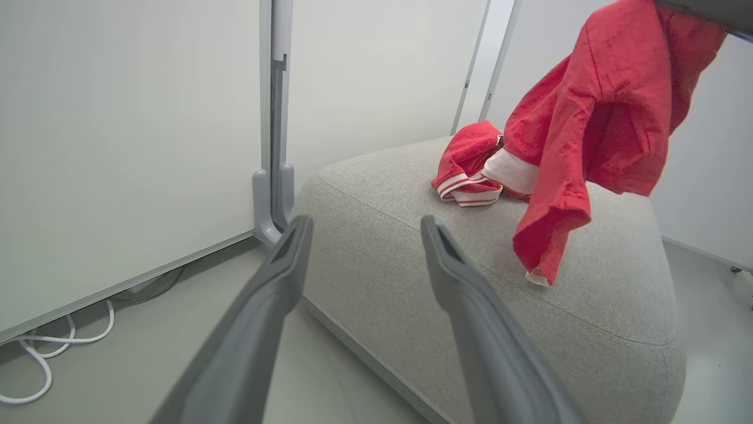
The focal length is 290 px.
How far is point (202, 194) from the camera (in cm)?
59.7
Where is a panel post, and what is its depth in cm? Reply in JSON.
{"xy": [273, 177], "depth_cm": 74.1}
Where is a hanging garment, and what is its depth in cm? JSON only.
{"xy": [595, 118], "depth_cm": 22.6}
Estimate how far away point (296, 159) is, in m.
0.772
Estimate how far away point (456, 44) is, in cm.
117.1
